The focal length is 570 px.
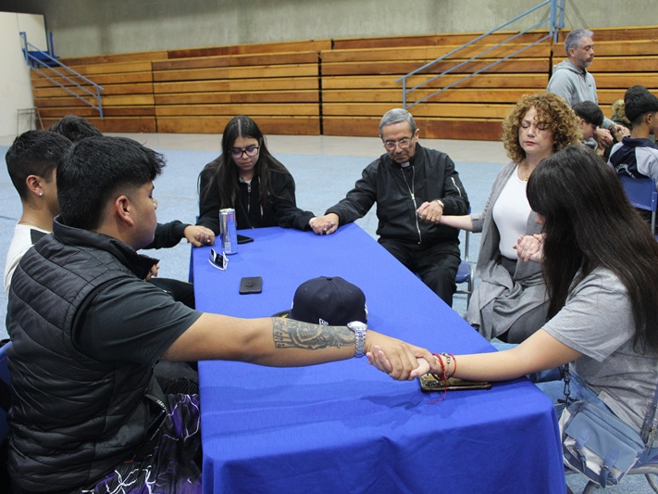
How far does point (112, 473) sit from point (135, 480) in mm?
58

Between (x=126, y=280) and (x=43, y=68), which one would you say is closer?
(x=126, y=280)

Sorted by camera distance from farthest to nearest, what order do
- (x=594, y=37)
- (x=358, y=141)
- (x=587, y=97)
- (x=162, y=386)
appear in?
1. (x=358, y=141)
2. (x=594, y=37)
3. (x=587, y=97)
4. (x=162, y=386)

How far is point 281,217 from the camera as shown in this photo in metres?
3.12

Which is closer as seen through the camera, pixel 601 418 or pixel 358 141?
pixel 601 418

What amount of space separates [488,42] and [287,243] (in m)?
8.15

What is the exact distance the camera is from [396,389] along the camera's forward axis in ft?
4.58

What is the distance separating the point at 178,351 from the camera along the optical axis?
1.24m

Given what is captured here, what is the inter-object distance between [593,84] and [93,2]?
464 inches

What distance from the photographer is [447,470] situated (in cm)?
125

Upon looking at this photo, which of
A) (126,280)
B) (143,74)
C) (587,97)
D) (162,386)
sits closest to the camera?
(126,280)

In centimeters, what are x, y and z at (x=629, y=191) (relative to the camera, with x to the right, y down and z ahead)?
(193, -36, 367)

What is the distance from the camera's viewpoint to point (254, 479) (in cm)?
117

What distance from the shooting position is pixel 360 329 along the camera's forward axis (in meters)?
1.40

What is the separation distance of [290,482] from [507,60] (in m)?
9.42

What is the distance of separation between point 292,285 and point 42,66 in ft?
47.1

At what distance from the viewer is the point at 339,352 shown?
1384mm

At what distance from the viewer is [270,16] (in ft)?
37.3

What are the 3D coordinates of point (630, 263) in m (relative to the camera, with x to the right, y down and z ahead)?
(0.76, 0.04, 1.44)

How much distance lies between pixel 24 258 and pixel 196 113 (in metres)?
11.6

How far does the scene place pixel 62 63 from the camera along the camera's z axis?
44.3 ft

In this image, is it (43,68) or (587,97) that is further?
(43,68)

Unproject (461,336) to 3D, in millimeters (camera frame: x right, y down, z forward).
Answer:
(381, 258, 1643)
